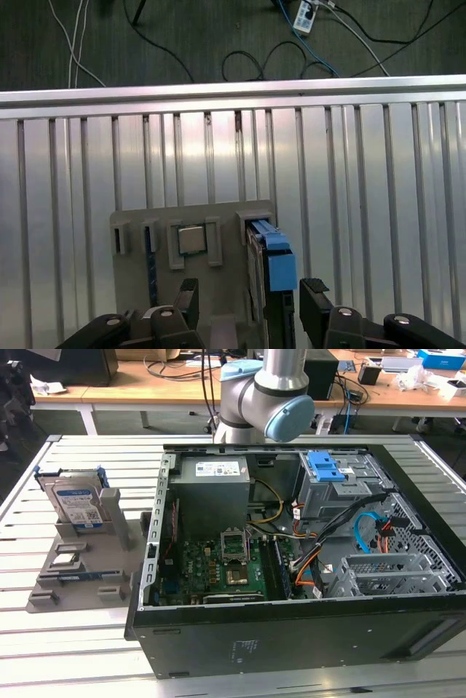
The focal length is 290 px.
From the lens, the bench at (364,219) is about 38.5 centimeters away.
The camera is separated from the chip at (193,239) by 35.5 centimeters.
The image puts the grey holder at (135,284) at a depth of 35.8 centimeters.
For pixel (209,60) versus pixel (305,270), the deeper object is pixel (209,60).
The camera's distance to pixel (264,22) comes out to 124.2 centimeters.
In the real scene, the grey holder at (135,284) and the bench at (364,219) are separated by 30.9 centimeters, point to point.
